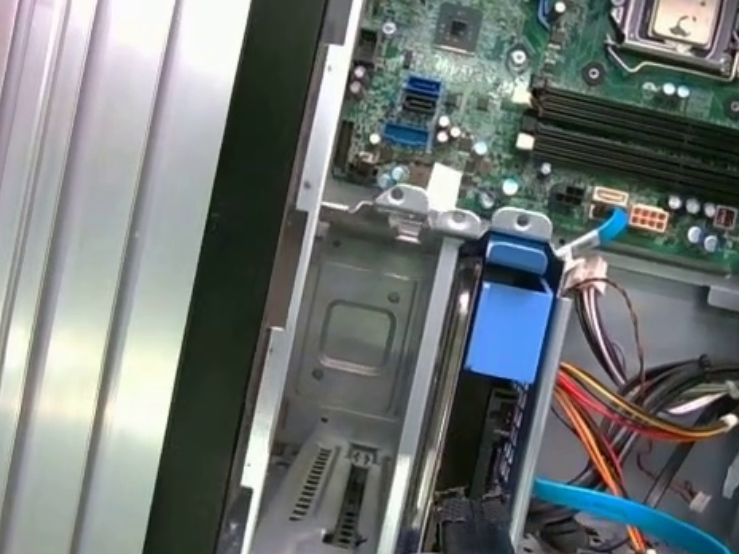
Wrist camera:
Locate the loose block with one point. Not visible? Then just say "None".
None
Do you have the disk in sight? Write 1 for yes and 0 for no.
1
